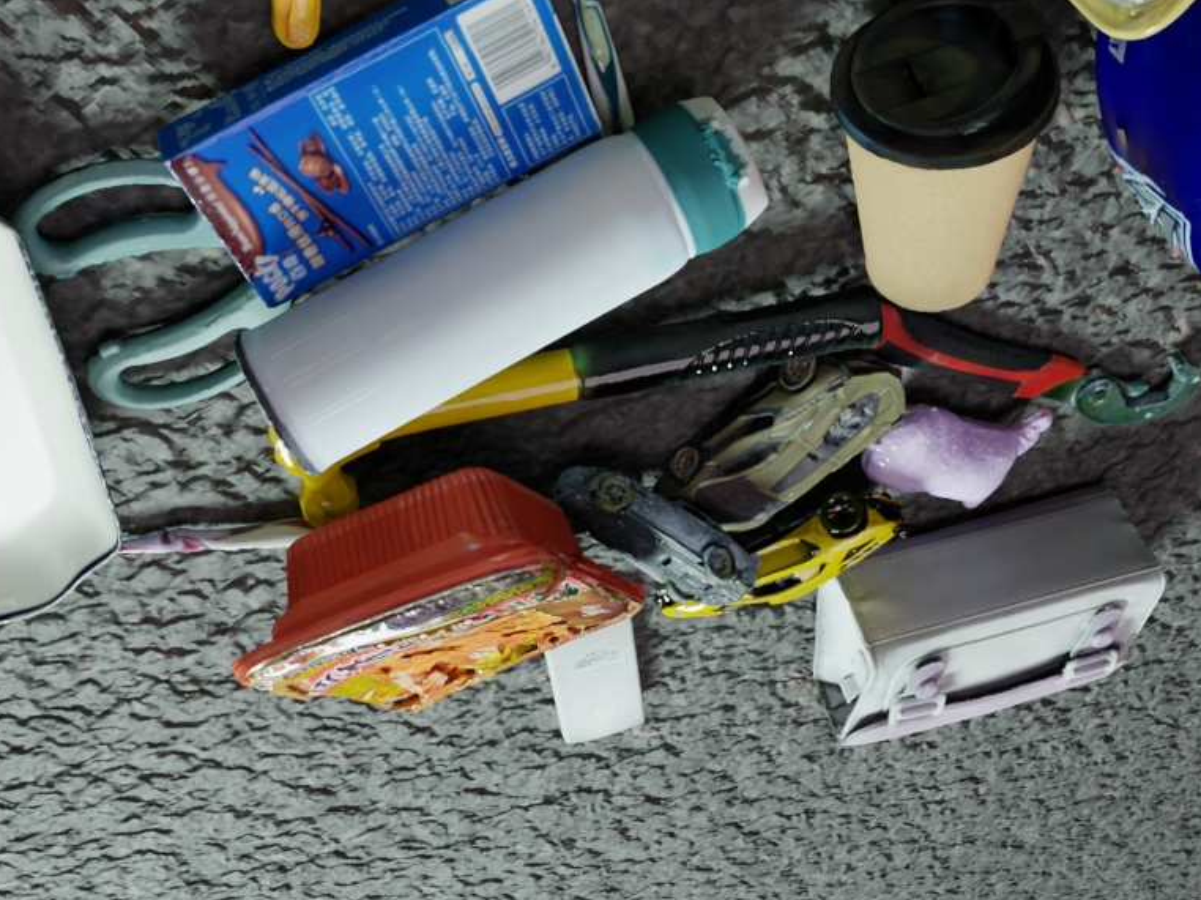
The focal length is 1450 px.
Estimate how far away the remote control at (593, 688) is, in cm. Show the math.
Opposite edges: (586, 634), (609, 735)
Physical span across the line of sight ~ 6.5 cm
Span in the image = sqrt((609 - 586)**2 + (735 - 634)**2) = 104 px
Distance from the camera = focal length * physical span / span in the image = 1450 * 6.5 / 104 = 90.6 cm
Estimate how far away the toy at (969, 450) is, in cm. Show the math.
Opposite edges: (862, 464), (1053, 413)
Physical span across the line of sight ~ 11.3 cm
Span in the image = sqrt((1053 - 862)**2 + (464 - 413)**2) = 198 px
Distance from the camera = focal length * physical span / span in the image = 1450 * 11.3 / 198 = 82.8 cm
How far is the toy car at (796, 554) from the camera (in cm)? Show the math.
Opposite edges: (663, 615), (884, 491)
Physical span across the line of sight ~ 14.7 cm
Span in the image = sqrt((884 - 663)**2 + (615 - 491)**2) = 253 px
Distance from the camera = focal length * physical span / span in the image = 1450 * 14.7 / 253 = 84.2 cm
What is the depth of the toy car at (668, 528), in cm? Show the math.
Opposite edges: (568, 469), (743, 597)
Physical span across the line of sight ~ 11.7 cm
Span in the image = sqrt((743 - 568)**2 + (597 - 469)**2) = 217 px
Distance from the camera = focal length * physical span / span in the image = 1450 * 11.7 / 217 = 78.2 cm
